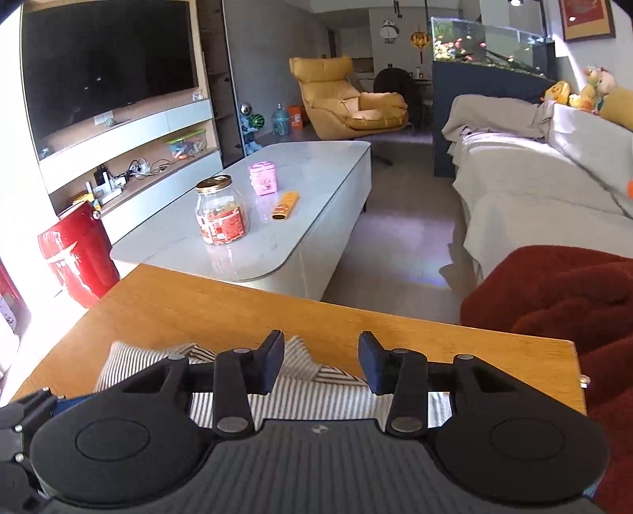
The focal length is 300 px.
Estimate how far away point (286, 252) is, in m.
0.616
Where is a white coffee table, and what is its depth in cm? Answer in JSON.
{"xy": [317, 186], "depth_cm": 91.3}
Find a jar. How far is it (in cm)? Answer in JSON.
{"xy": [222, 218], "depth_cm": 63.1}
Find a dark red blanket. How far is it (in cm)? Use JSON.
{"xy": [562, 301], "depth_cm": 31.4}
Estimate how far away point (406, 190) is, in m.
1.842
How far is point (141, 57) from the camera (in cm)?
154.2
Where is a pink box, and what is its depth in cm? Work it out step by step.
Position in the image: (263, 179)
Edge pixels: (250, 180), (275, 176)
Size in pixels = √((275 − 250)² + (180 − 176)²) = 25 px
Physical size ≈ 7.8 cm
Depth = focal length × physical size ÷ size in pixels = 300 × 7.8 ÷ 25 = 93.6 cm
